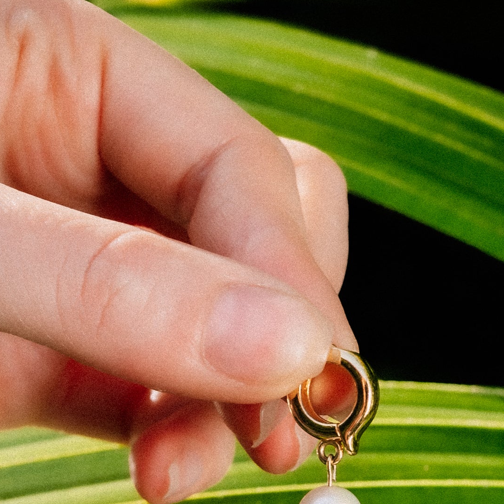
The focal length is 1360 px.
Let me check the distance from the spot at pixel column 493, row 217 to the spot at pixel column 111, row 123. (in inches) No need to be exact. about 2 inches
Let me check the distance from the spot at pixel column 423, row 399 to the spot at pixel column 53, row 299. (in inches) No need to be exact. about 2 inches
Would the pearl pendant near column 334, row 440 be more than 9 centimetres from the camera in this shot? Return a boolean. true
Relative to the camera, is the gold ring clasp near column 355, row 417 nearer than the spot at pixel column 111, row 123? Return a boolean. true
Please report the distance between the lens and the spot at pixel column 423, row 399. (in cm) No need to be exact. about 19 centimetres
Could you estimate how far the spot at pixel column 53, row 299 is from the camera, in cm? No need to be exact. about 15 centimetres
